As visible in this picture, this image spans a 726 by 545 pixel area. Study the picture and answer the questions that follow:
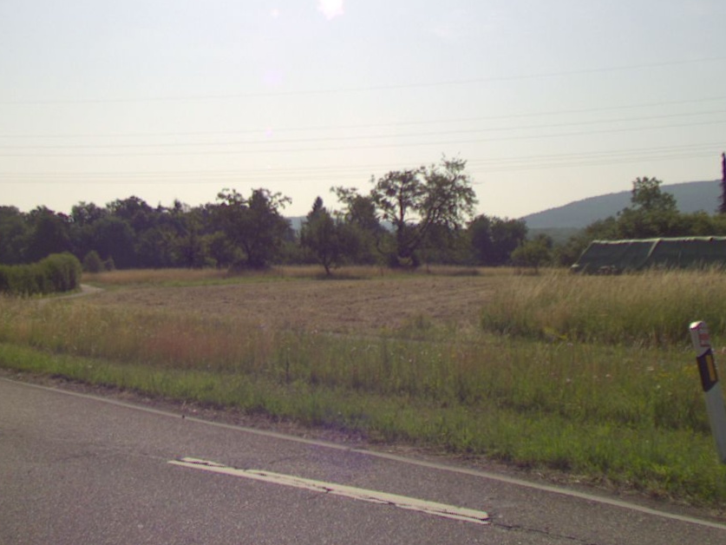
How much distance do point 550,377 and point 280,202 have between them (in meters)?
63.8

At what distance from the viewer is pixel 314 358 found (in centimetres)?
1159

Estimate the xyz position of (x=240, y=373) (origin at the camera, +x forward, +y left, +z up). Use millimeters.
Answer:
(12061, 1736, -1379)

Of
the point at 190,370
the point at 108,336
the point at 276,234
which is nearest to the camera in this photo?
the point at 190,370

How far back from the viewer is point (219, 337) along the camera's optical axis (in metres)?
13.6

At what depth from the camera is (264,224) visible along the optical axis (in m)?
71.7

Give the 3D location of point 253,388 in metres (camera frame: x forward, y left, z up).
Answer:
(9.84, 1.27, -1.29)

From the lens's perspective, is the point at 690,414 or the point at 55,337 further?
the point at 55,337

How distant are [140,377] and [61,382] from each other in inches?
46.8

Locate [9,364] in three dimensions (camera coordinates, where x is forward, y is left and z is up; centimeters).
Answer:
(1331, 565, -143)

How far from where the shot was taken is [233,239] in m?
70.6

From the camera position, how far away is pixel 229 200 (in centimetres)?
7325

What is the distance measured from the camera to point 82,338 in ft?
50.7

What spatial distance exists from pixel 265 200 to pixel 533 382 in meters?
63.5

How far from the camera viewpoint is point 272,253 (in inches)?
2981

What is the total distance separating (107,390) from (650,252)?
68.4 metres

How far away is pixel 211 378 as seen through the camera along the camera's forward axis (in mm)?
10642

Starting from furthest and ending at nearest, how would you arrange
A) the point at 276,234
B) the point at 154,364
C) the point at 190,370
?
1. the point at 276,234
2. the point at 154,364
3. the point at 190,370

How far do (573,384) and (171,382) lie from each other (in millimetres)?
4712

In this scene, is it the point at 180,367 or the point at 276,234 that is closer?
the point at 180,367

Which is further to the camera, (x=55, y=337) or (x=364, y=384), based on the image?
(x=55, y=337)

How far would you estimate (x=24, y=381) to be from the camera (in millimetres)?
11860

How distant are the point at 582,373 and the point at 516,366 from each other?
2.48 ft
